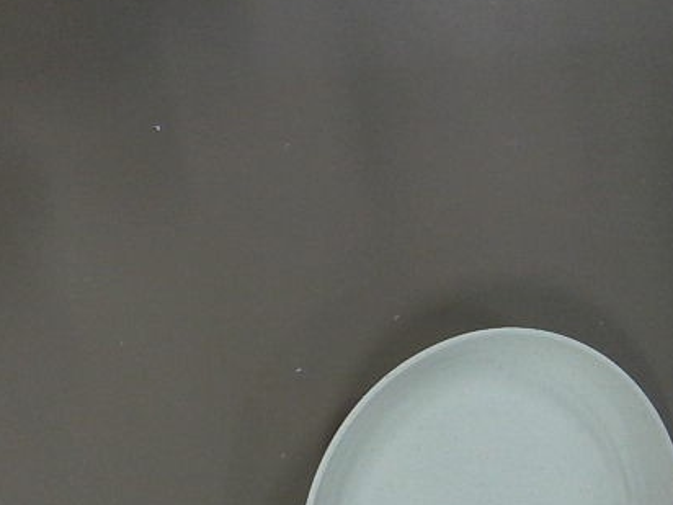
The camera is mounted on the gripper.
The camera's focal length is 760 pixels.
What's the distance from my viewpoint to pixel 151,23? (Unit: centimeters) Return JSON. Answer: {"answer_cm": 34.4}
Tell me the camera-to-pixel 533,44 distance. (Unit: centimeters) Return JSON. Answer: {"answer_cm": 40.2}
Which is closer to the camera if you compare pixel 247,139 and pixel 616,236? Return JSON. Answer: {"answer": "pixel 247,139"}
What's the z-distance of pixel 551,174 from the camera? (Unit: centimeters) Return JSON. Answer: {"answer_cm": 40.1}
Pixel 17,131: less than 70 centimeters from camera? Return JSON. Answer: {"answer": true}
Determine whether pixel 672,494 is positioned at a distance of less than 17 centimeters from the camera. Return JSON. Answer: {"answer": false}
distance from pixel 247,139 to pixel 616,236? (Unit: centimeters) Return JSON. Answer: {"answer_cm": 20.3}
